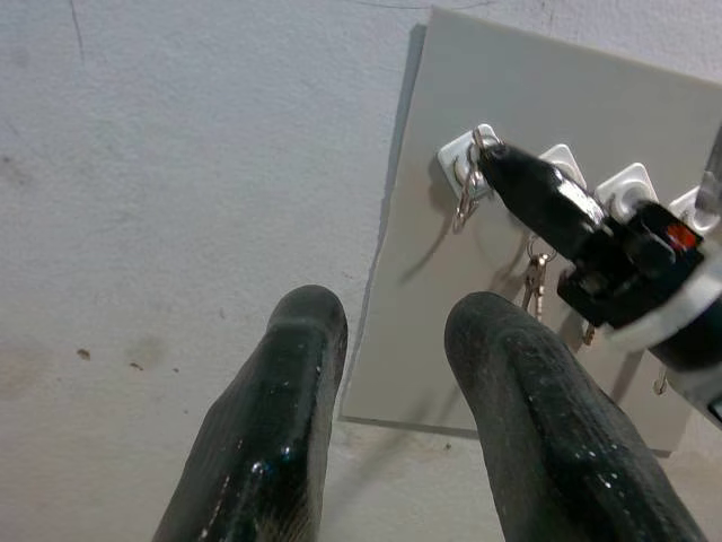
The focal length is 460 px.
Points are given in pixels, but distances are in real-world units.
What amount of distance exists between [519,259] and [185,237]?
9.16 inches

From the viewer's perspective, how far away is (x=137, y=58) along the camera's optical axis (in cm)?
27.8

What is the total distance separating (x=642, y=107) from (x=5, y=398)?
47.7 cm

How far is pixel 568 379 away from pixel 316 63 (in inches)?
11.01

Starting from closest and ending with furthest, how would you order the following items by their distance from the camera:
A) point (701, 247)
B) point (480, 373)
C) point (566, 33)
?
point (480, 373) < point (701, 247) < point (566, 33)

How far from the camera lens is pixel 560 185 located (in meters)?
0.229

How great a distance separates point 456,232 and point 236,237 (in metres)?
0.152

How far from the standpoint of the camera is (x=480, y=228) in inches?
12.75

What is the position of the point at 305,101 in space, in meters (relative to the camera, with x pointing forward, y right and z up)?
(0.298, -0.040, 0.112)

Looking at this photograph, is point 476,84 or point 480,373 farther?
point 476,84

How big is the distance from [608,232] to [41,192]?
328 mm

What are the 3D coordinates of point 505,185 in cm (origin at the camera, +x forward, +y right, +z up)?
(24.8, 7.5, 4.7)

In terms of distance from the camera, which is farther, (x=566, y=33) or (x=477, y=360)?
(x=566, y=33)

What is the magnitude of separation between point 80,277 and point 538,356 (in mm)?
317

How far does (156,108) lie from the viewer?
286 mm

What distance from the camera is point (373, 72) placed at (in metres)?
0.298

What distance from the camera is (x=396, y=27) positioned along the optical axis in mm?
293

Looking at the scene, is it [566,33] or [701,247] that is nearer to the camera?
[701,247]

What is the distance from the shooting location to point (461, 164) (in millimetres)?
305

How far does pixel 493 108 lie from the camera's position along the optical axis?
30.3cm

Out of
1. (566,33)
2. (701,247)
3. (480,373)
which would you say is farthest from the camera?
(566,33)

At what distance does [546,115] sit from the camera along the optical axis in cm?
30.4

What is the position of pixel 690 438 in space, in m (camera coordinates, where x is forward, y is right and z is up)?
(0.399, 0.282, -0.144)
